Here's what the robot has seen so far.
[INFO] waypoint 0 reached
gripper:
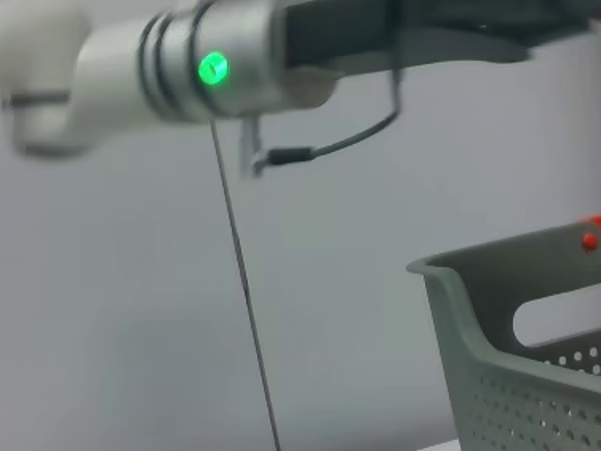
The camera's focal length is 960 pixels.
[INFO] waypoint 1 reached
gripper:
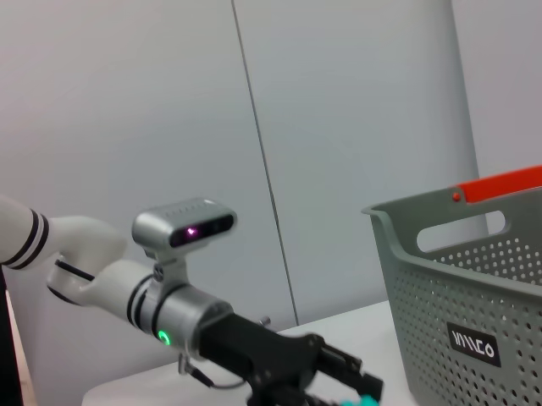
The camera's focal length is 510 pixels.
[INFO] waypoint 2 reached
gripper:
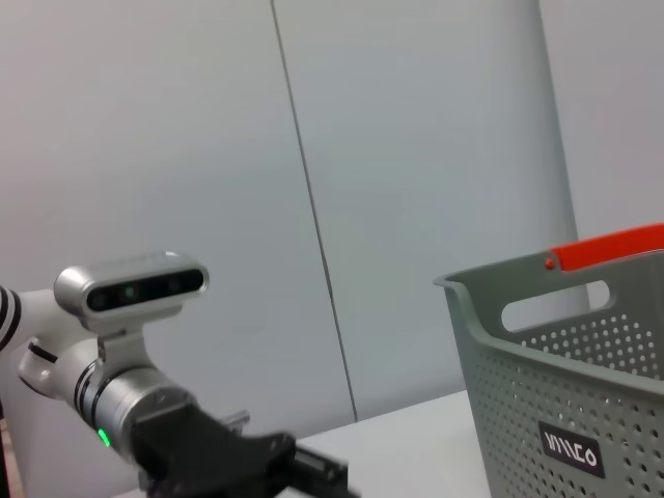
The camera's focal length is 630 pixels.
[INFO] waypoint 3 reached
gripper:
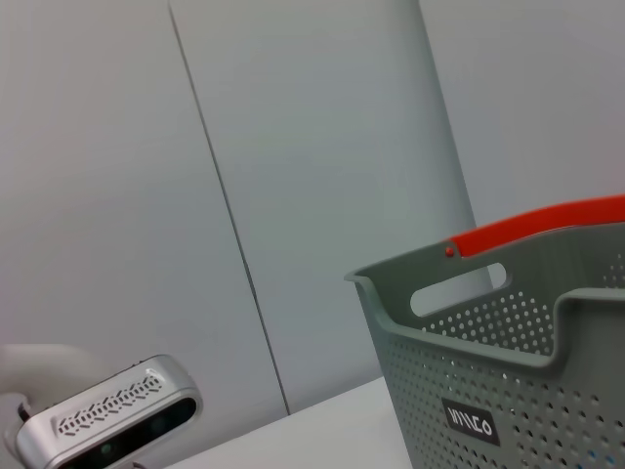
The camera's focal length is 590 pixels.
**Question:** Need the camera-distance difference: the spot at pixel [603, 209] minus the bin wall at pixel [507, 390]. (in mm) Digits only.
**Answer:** 233

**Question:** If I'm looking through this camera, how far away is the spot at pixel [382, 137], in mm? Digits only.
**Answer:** 886

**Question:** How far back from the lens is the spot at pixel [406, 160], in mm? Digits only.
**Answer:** 899

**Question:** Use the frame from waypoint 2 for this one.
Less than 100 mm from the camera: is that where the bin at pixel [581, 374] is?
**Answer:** no

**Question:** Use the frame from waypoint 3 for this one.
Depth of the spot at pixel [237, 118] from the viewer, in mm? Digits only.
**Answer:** 818

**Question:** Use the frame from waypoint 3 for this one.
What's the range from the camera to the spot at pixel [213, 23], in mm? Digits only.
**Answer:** 804

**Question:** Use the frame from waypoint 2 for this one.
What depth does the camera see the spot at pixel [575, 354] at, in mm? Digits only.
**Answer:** 577

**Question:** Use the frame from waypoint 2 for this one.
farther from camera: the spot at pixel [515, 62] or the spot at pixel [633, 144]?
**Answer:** spot at pixel [515, 62]

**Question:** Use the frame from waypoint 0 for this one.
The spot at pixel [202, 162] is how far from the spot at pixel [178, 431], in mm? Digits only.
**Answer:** 229

